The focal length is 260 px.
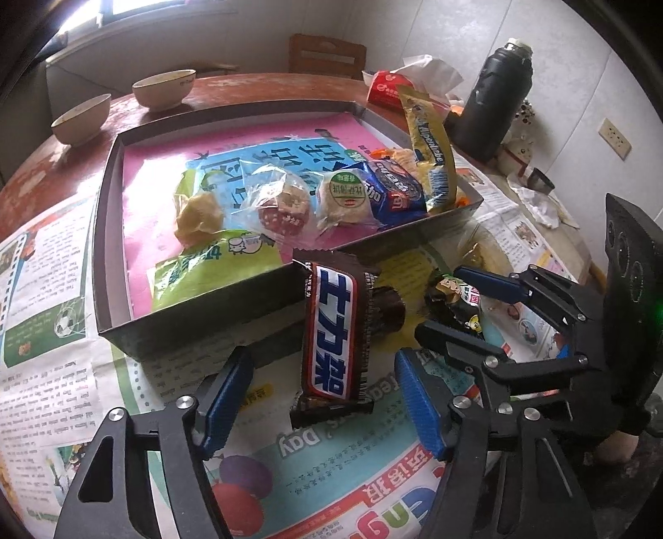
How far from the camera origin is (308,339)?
0.340ft

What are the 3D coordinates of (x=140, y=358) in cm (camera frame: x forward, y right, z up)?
(10.2, -9.5, -3.8)

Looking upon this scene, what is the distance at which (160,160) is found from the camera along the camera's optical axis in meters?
0.182

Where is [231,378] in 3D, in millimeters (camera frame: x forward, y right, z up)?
(90, -37, -37)

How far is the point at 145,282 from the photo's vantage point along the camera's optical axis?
12.1cm

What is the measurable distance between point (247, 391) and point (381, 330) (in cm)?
7.5

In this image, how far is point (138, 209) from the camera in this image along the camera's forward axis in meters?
0.147

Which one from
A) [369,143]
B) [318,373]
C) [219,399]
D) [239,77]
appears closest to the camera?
[219,399]

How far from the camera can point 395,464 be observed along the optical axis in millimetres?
105

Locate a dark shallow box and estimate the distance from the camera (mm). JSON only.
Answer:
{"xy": [199, 328], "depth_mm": 111}

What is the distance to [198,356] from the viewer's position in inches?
4.59

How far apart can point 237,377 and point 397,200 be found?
156mm

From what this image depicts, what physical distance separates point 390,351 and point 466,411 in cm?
7.6

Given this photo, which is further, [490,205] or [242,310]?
[490,205]

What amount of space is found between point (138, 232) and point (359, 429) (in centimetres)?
18.2

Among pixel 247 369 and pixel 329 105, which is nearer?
pixel 247 369

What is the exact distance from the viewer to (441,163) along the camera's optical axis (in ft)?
0.541

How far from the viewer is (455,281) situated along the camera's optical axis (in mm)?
151

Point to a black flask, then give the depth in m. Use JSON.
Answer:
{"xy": [495, 104], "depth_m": 0.306}

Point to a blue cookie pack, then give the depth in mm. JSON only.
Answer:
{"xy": [394, 193], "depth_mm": 178}
